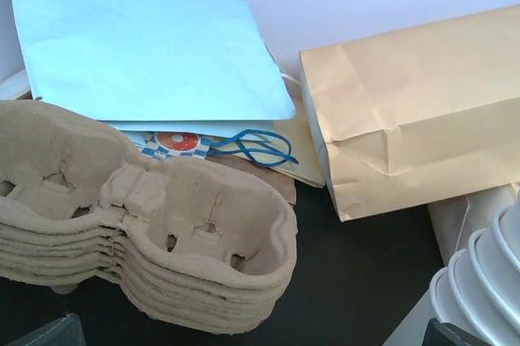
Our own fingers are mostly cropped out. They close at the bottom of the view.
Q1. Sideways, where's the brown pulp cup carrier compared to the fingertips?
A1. It's 13.1 cm to the left.

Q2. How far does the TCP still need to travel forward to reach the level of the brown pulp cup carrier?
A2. 14.8 cm in the pointing direction.

